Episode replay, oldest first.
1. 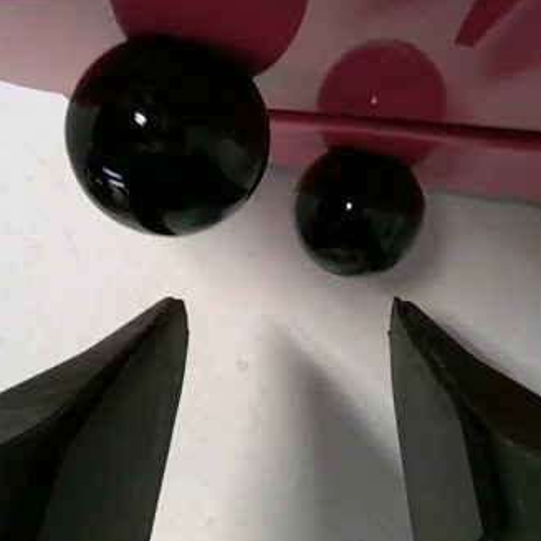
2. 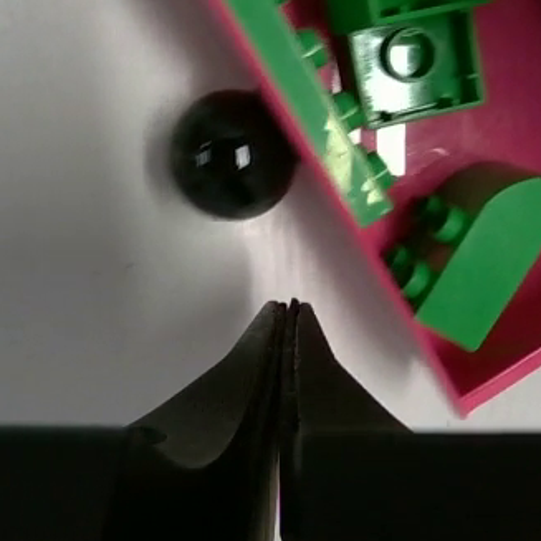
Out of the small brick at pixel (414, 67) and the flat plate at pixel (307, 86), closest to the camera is the flat plate.
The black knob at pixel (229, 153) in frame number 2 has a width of 2.8 centimeters.
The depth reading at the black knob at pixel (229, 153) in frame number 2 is 14.3 centimeters.
